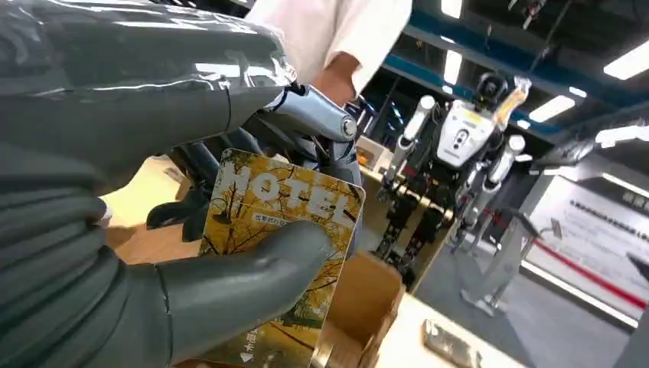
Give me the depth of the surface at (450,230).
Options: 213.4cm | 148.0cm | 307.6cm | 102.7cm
213.4cm
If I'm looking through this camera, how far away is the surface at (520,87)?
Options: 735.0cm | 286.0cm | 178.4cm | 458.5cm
178.4cm
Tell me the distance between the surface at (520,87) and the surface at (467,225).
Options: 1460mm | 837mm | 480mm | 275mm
837mm
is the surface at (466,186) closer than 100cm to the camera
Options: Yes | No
No
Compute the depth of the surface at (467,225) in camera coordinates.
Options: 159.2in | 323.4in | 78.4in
78.4in
